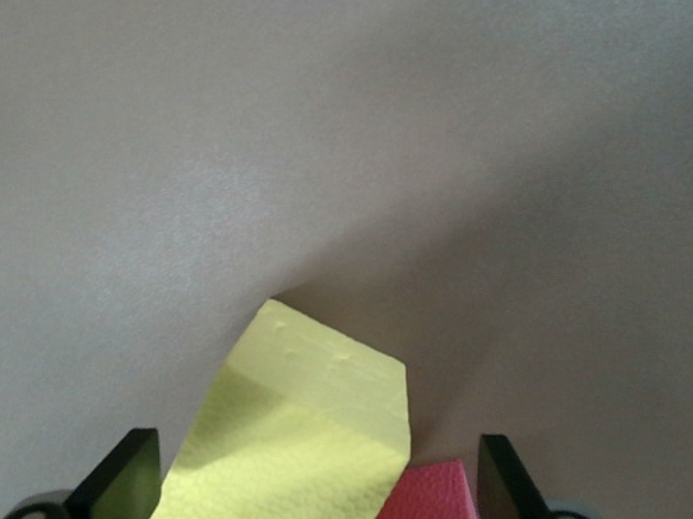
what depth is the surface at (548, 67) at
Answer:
18.4 centimeters
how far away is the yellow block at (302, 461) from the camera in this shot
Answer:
15.4 centimeters
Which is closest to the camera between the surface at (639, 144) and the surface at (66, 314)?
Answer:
the surface at (639, 144)
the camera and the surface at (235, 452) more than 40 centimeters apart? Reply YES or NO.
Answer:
NO
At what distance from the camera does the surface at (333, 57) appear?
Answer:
18.9 centimeters
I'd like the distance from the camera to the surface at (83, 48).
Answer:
19.6 centimeters
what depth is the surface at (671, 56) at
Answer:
18.1 centimeters
